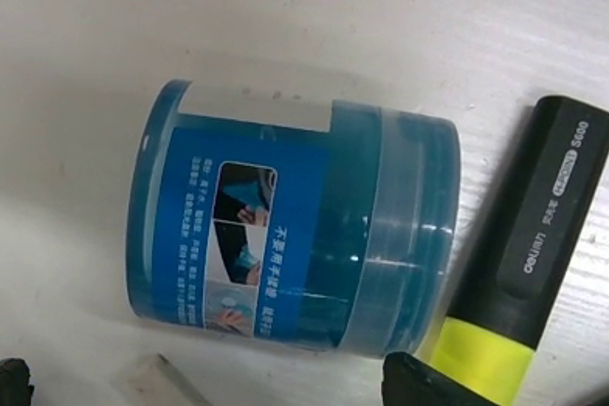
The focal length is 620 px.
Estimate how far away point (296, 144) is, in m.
0.136
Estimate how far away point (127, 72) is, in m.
0.199
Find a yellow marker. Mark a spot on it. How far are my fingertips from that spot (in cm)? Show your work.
Where the fingertips would meet: pixel (204, 369), depth ~ 14.9 cm
Yellow marker: pixel (521, 258), depth ~ 17.5 cm
Ahead = object depth - fingertip depth = 17.5 - 14.9 = 2.6 cm
Right of the fingertips ~ 9.0 cm
Down from the fingertips ~ -2.8 cm
Total distance = sqrt(ahead**2 + right**2 + down**2) = sqrt(2.6**2 + 9.0**2 + (-2.8)**2) = 9.8 cm
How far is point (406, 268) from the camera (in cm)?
12.9
